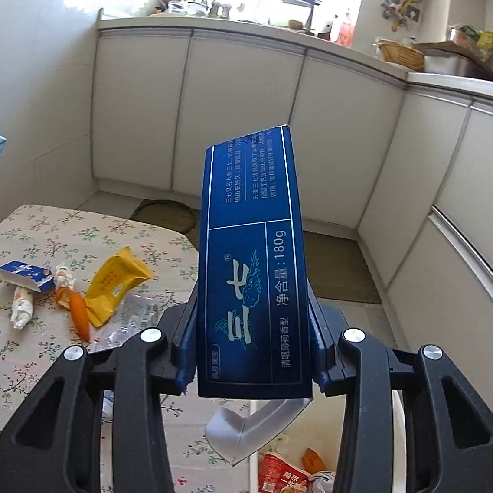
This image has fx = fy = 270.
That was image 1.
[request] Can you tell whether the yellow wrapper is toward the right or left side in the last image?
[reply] left
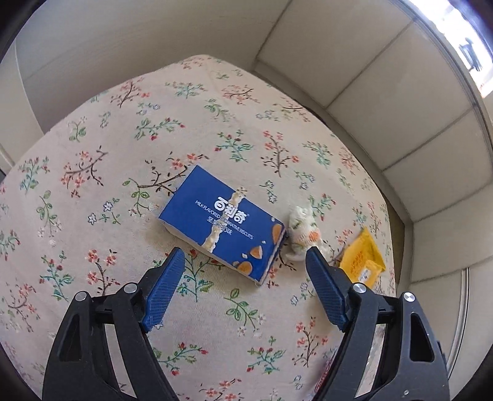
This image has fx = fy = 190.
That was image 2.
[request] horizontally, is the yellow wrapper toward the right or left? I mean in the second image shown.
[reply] right
